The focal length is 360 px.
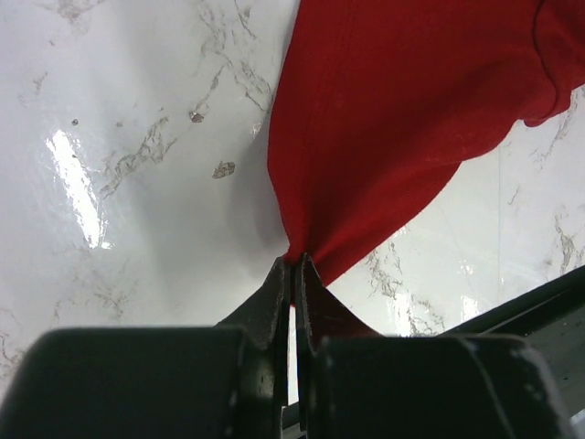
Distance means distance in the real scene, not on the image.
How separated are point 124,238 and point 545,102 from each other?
0.239 metres

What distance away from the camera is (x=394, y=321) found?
0.219 m

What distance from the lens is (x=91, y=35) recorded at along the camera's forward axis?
0.129 meters

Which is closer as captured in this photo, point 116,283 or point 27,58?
point 27,58

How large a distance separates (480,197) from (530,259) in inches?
3.03

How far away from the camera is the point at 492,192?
22.5 cm

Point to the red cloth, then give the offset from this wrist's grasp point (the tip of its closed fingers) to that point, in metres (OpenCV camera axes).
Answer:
[393, 110], offset (0.049, -0.073, 0.027)

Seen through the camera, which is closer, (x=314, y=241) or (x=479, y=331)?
(x=314, y=241)

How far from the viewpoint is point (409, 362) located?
0.104ft

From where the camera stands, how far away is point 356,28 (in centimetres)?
16.1

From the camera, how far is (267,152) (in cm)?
16.4

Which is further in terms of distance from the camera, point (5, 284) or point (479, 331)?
point (479, 331)

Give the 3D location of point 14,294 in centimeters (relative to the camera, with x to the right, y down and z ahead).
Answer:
(-11.1, 2.9, 13.9)

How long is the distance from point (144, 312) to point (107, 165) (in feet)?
0.217

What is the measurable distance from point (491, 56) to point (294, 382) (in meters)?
0.196

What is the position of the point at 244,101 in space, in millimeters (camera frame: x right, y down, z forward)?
(-23, -52, 155)

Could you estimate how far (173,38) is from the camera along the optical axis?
0.139 metres

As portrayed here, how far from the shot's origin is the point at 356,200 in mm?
170
